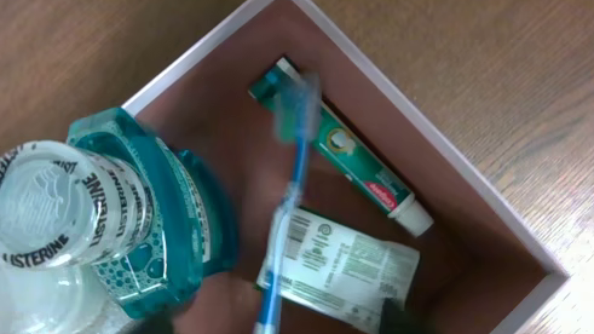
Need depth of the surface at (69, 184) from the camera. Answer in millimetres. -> 91
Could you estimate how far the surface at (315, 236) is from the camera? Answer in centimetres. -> 23.5
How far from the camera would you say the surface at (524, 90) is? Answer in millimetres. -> 280
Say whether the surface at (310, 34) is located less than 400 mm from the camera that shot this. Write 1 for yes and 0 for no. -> 1
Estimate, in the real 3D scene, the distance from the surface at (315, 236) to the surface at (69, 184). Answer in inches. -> 6.4
